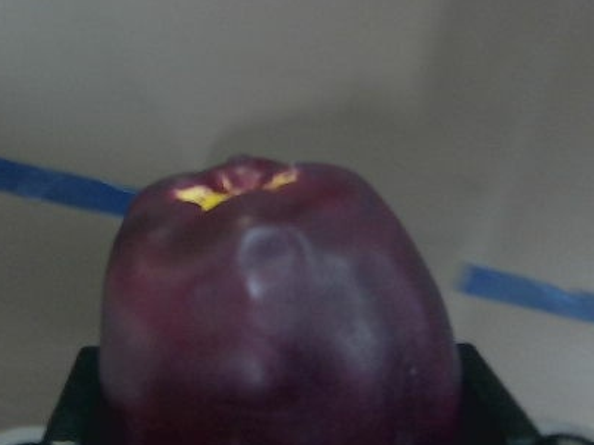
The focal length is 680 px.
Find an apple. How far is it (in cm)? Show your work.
Position in the image: (278, 344)
Endpoints: (102, 317), (446, 317)
Span in the image = 446 - 102 = 344 px
True span ≈ 8.5 cm
Depth = focal length · true span / span in the image = 680 · 8.5 / 344 = 16.8 cm
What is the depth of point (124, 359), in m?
0.159
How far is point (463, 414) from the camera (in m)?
0.134
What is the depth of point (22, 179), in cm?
20.3
